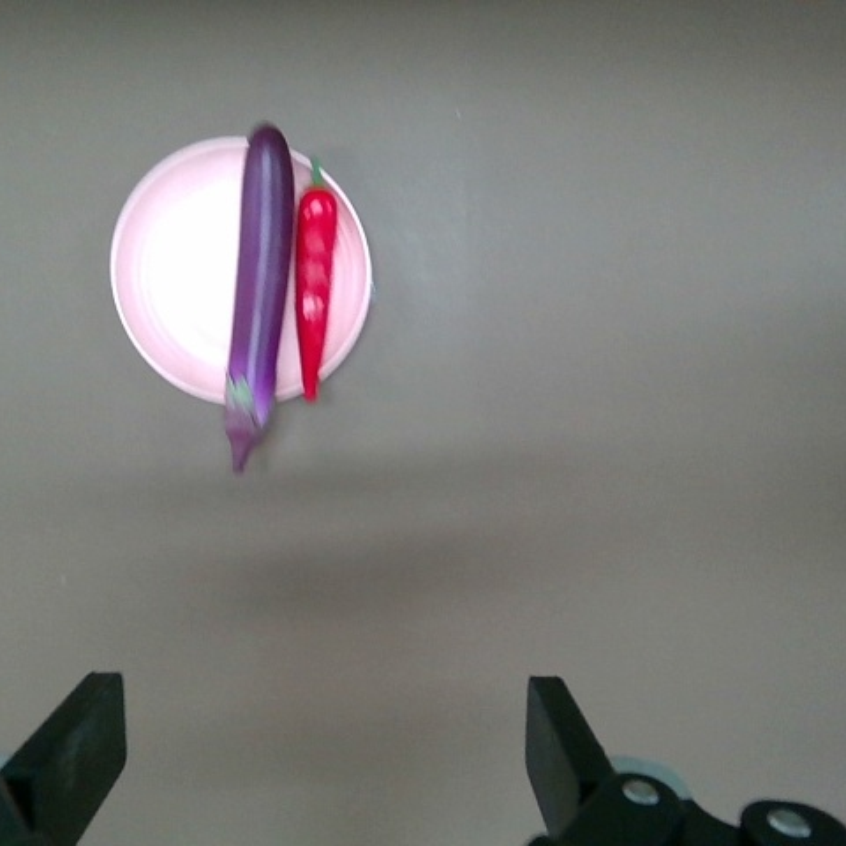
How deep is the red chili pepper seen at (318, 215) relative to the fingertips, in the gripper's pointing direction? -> Along where the gripper points, the separation between its tips and the red chili pepper seen at (318, 215) is 0.359 m.
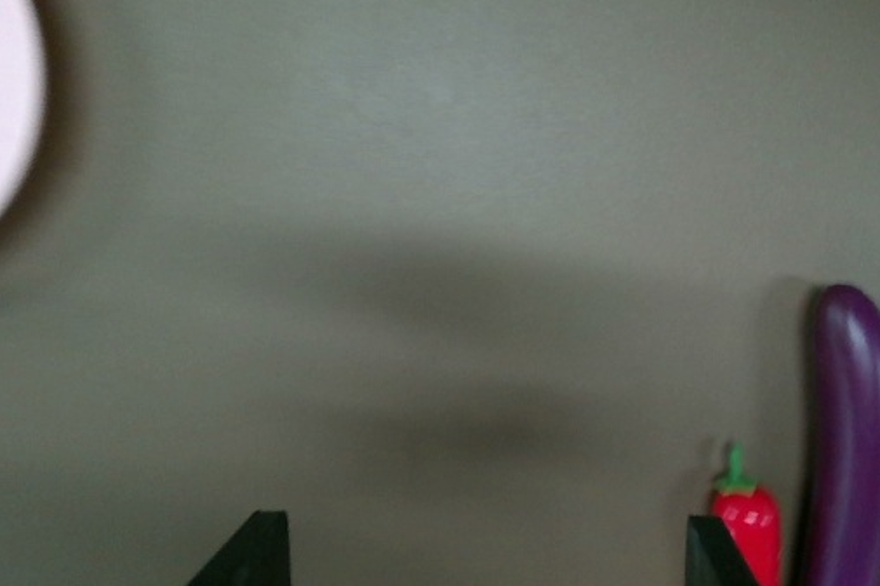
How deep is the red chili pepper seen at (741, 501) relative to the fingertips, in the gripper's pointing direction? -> Along where the gripper points, the separation between its tips and the red chili pepper seen at (741, 501) is 0.157 m.
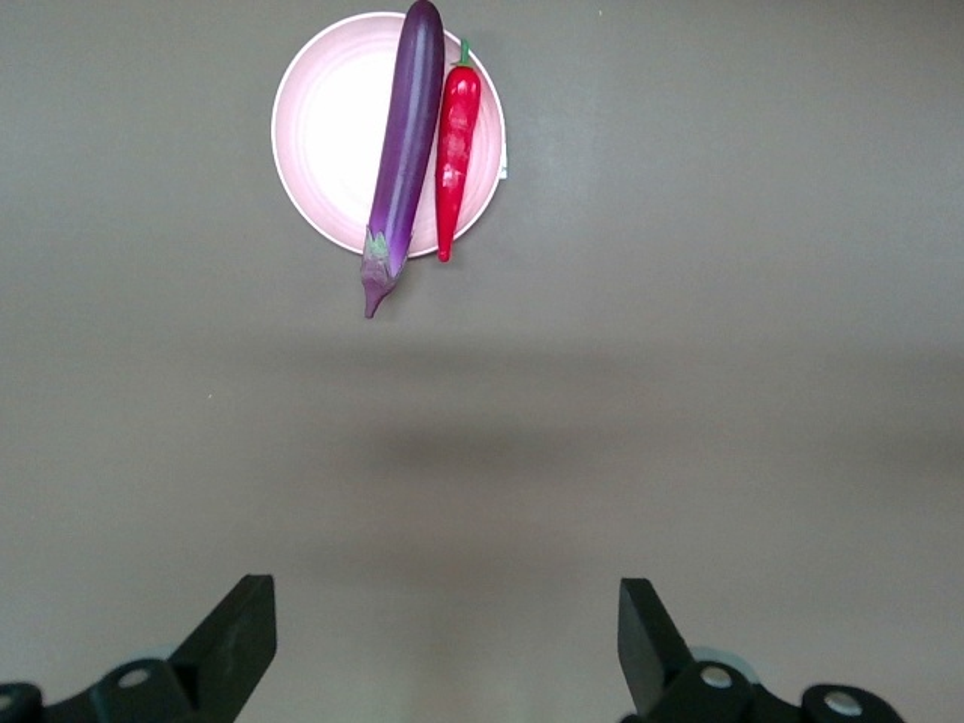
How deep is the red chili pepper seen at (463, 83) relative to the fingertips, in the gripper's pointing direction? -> Along where the gripper points, the separation between its tips and the red chili pepper seen at (463, 83) is 0.334 m.
